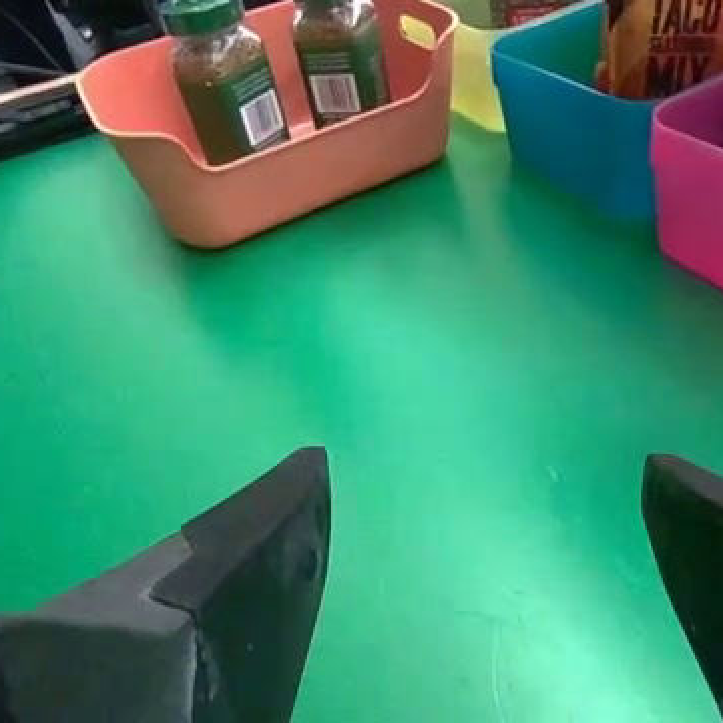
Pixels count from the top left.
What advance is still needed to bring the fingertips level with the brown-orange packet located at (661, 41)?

28.3 centimetres

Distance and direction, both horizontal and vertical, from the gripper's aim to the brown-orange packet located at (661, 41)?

10.8 centimetres to the right, 9.4 centimetres up

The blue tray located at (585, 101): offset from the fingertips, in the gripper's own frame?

6.2 centimetres to the right, 6.3 centimetres up, 24.5 centimetres forward

